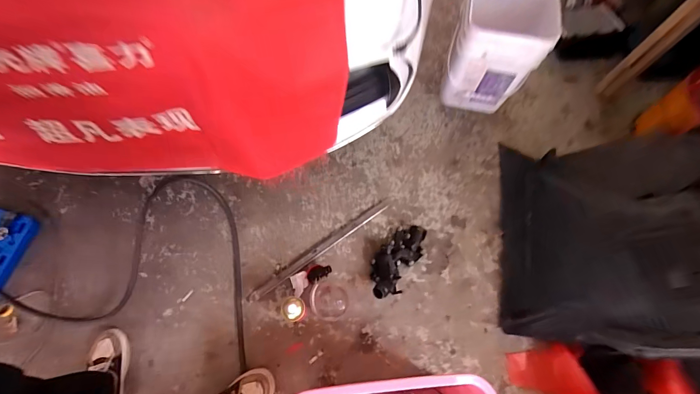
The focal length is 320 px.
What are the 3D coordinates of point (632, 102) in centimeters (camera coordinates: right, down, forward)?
(110.4, -37.2, 127.2)

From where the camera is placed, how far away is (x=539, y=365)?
0.94 m

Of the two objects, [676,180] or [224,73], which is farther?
[676,180]

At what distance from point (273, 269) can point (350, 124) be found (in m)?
0.53

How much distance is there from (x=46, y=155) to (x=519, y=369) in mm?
1355

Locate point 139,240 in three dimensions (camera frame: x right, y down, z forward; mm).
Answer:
(-719, 146, 1078)

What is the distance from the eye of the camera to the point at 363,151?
1.21 metres

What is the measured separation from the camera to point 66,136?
62.5 centimetres

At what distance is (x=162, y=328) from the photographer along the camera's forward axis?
3.246 ft

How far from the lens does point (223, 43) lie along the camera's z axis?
1.688 ft

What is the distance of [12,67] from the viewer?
1.540 ft

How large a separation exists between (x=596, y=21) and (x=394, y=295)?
1.44m

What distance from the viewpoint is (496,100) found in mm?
1221

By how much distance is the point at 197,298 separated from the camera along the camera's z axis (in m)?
1.03

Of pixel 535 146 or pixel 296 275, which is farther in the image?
pixel 535 146

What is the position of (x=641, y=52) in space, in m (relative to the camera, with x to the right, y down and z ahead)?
(1.055, -0.523, 1.176)

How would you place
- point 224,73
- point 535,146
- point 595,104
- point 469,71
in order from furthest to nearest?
1. point 595,104
2. point 535,146
3. point 469,71
4. point 224,73

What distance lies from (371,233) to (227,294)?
1.676 feet

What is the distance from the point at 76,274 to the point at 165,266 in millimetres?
301

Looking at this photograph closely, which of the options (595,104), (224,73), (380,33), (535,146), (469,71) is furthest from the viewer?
(595,104)

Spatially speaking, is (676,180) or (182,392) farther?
(182,392)

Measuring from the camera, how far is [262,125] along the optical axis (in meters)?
0.69

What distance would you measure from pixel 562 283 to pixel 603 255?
128mm
